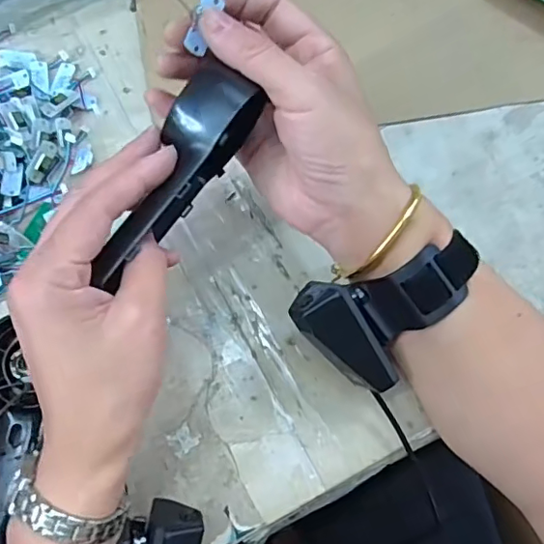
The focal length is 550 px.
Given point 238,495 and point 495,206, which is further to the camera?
point 495,206

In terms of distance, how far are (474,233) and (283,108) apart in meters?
0.19

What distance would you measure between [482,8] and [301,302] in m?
0.32

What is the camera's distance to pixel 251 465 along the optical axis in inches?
13.45

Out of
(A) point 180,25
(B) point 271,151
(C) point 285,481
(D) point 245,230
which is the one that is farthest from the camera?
(D) point 245,230

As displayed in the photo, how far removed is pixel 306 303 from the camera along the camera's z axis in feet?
0.99

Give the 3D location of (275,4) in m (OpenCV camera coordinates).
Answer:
(0.002, -0.145, 0.299)

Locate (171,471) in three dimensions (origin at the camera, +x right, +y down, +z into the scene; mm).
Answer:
(-62, 122, 336)

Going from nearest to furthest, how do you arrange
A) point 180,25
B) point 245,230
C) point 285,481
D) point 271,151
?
1. point 180,25
2. point 271,151
3. point 285,481
4. point 245,230

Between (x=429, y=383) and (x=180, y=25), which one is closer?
(x=180, y=25)

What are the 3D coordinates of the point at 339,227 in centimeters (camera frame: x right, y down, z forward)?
(3.5, -2.4, 29.7)

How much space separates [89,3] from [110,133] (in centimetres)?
12.7

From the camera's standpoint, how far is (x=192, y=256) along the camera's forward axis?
14.97 inches

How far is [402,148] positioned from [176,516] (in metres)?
0.29

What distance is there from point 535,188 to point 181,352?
0.914 ft

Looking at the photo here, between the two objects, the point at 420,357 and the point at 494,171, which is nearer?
the point at 420,357

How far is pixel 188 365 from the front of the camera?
35.7cm

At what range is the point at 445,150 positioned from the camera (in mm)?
417

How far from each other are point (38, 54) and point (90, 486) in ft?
1.10

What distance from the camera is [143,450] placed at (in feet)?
1.11

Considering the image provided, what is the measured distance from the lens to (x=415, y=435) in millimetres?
356

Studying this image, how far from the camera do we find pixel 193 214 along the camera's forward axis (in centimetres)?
38.7

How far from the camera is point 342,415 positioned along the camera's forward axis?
0.35m
